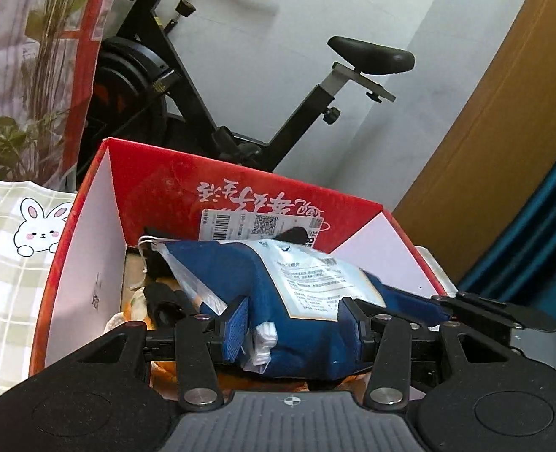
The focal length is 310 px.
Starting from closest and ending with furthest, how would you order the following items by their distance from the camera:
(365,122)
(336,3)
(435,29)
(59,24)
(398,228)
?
1. (398,228)
2. (59,24)
3. (435,29)
4. (336,3)
5. (365,122)

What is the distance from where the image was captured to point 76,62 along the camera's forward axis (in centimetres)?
56.0

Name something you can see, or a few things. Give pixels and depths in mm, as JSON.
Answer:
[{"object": "exercise bike", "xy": [187, 95], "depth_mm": 834}, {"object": "wooden door", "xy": [510, 120], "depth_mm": 527}, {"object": "open red box", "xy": [236, 179], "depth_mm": 283}]

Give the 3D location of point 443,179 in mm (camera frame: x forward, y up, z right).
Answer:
(629, 103, 366)

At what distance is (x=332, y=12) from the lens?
919 mm

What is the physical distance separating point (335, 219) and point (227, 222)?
119mm

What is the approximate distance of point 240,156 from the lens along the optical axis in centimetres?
74.6

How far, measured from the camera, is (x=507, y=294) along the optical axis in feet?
2.31

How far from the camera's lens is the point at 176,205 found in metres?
0.28

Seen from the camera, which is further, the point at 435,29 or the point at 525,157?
the point at 435,29

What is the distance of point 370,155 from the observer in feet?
3.42

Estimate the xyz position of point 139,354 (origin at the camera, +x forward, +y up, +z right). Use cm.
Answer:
(7.7, -3.5, -3.9)

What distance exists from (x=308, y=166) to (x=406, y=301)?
1114mm

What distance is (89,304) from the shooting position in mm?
163

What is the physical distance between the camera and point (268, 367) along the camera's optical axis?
145mm

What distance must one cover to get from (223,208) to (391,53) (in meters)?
0.68

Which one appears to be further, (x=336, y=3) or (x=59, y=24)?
(x=336, y=3)

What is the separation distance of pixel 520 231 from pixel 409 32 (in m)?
0.80
